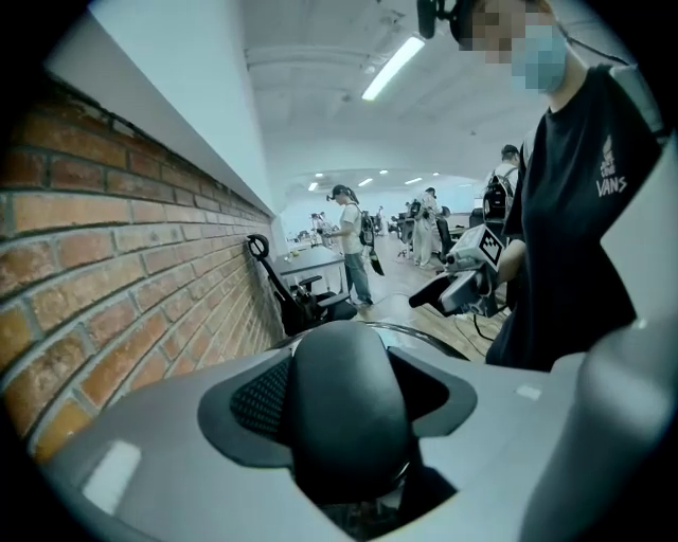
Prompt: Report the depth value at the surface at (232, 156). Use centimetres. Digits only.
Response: 50.6

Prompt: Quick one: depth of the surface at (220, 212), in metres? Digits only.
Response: 0.655

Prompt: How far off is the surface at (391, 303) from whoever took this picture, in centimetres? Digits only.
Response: 215.0

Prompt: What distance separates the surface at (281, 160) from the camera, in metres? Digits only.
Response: 2.247

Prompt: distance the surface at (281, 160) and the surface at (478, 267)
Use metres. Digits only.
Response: 2.985

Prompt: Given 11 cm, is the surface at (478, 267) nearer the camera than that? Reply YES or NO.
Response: NO

